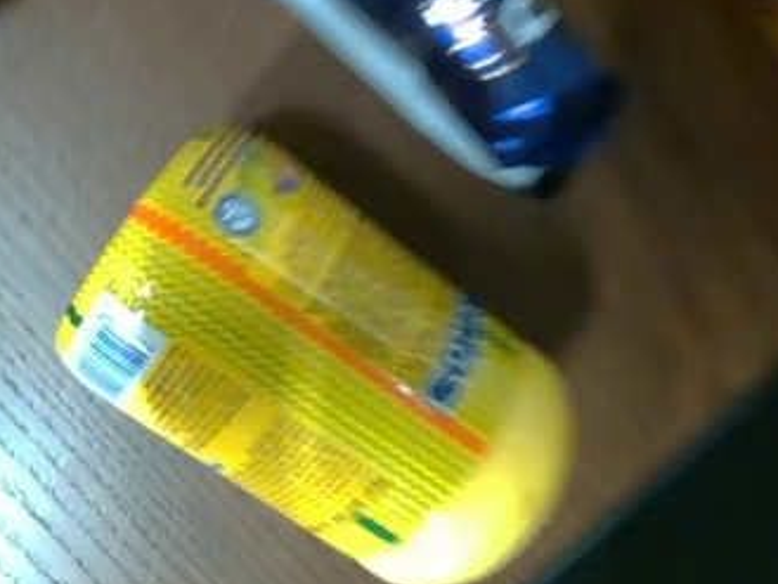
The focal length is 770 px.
[request] In the real world, how wide is the container at (266, 332) (centimeters)? A rough figure will do. Don't use digits.
[reply] five centimetres
[request] What's your best estimate of how long the container at (266, 332) is (centimeters)? A rough figure will do. Don't use digits.
[reply] nine centimetres
[request] Estimate the camera's range to the container at (266, 332). Answer in centimeters. A rough figure will do. Don't use digits.
[reply] thirteen centimetres
